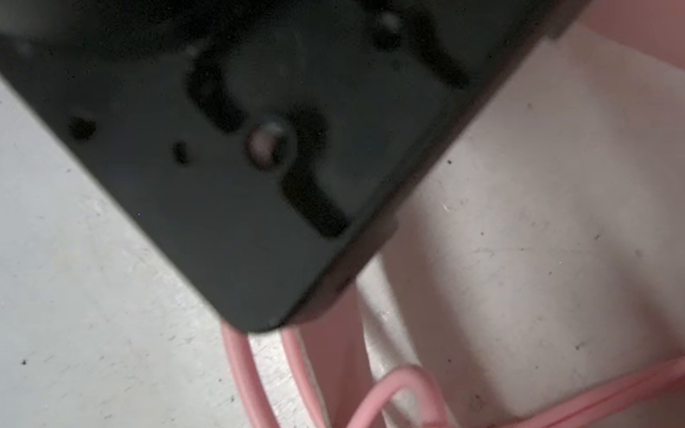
The camera sees point (490, 298) at a depth of 16.8 centimetres.
The camera sees point (76, 302) at a depth of 20.2 centimetres.
The camera sees point (103, 270) at a depth of 19.8 centimetres.
The camera sees point (637, 280) at a depth of 15.6 centimetres.
The camera sees point (96, 122) at a depth of 7.3 centimetres.
The camera sees point (580, 370) at a depth of 16.3 centimetres.
Measured from the camera, point (420, 13) is 6.2 centimetres away.
